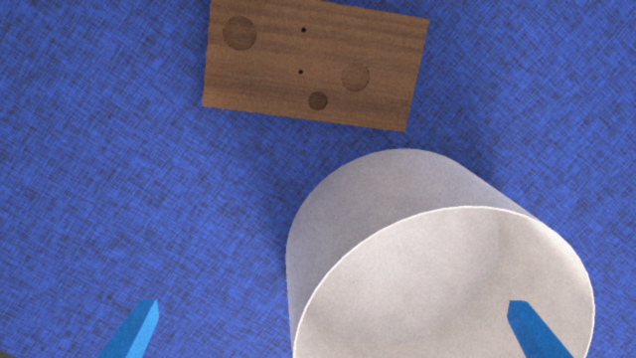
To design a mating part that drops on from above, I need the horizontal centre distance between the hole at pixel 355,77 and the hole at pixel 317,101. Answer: 0.041 m
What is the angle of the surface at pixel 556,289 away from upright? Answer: 1°
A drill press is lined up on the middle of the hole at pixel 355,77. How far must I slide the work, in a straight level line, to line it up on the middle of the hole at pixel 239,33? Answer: 0.111 m
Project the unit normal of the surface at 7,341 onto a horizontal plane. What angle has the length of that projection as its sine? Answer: 0°
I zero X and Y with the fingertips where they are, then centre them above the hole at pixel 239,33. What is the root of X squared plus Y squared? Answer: 0.062 m
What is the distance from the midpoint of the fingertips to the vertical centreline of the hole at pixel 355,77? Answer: 0.074 m
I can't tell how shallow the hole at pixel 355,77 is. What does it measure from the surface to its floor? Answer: 0.004 m
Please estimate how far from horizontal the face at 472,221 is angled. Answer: 0°
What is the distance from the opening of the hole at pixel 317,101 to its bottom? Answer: 0.008 m
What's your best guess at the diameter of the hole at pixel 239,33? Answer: 0.029 m
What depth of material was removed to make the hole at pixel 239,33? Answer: 0.006 m
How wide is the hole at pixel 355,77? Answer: 0.027 m
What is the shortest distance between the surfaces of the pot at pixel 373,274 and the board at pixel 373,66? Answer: 0.019 m
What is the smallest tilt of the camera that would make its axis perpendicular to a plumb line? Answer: 69°
